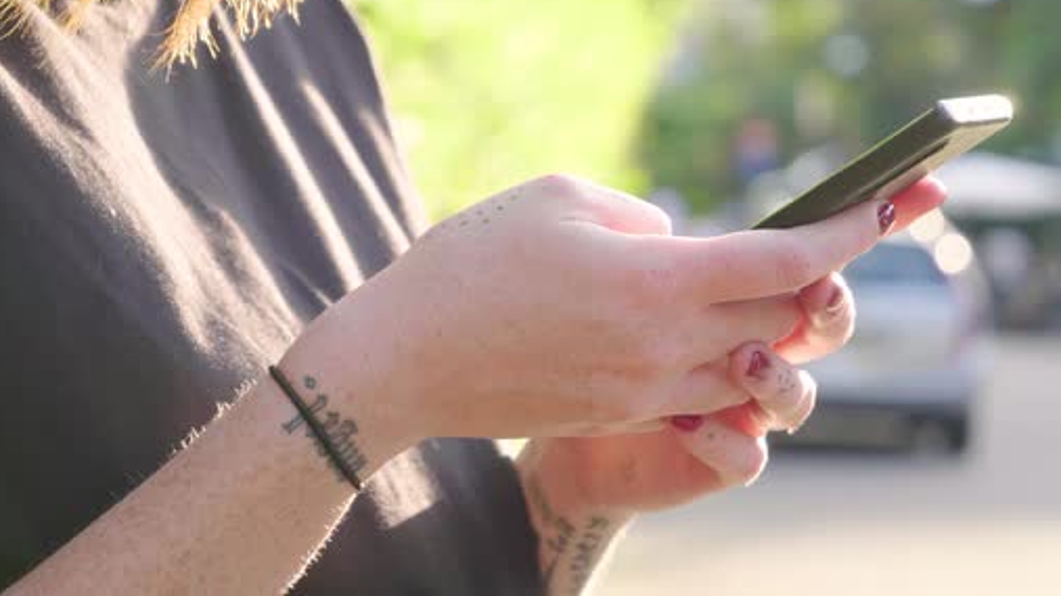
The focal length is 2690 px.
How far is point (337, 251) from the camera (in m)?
0.921
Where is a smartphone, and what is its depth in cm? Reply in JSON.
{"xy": [898, 159], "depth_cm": 81.0}
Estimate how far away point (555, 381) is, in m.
0.772
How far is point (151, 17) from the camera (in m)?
0.888
